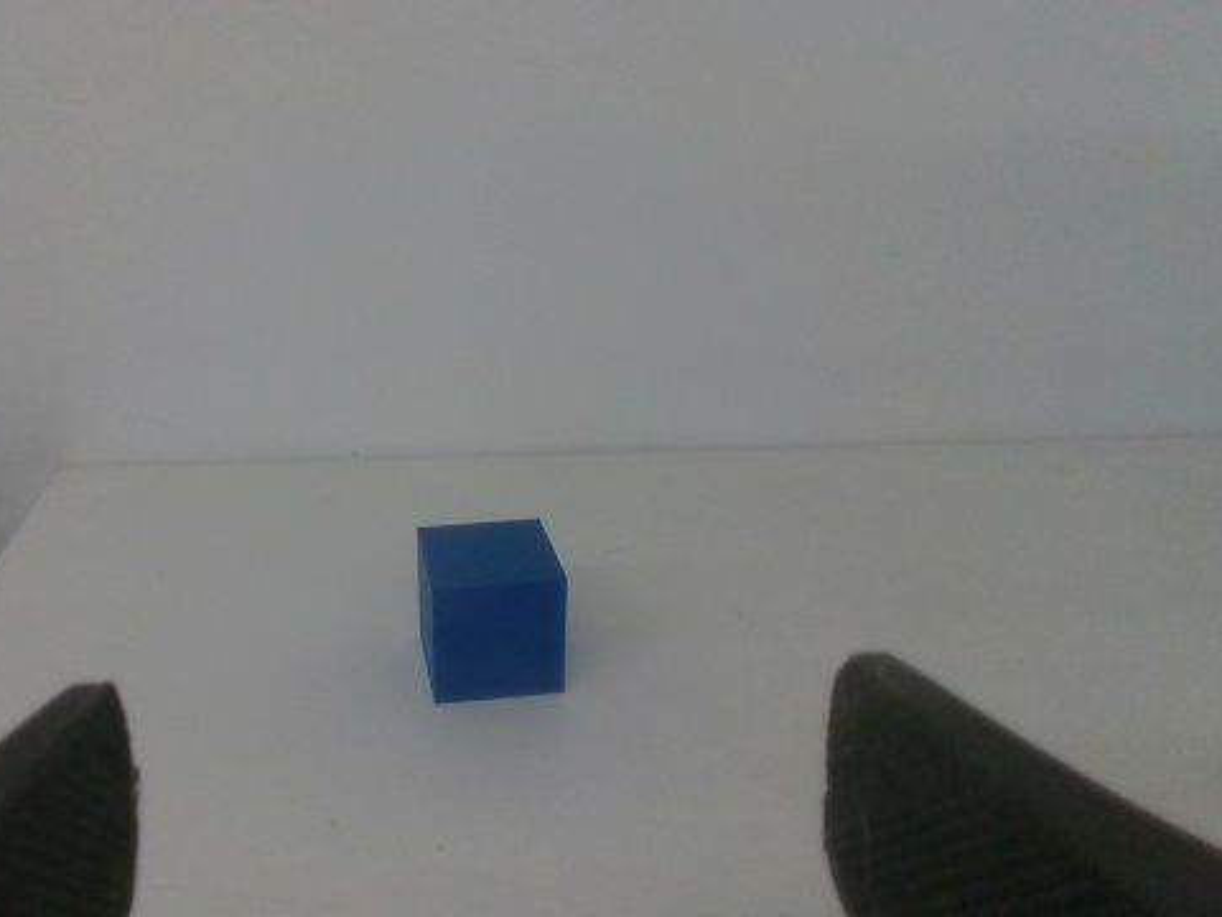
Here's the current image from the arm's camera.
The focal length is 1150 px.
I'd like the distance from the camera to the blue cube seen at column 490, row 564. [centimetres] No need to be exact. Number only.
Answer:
45
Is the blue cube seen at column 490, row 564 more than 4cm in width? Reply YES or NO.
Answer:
YES.
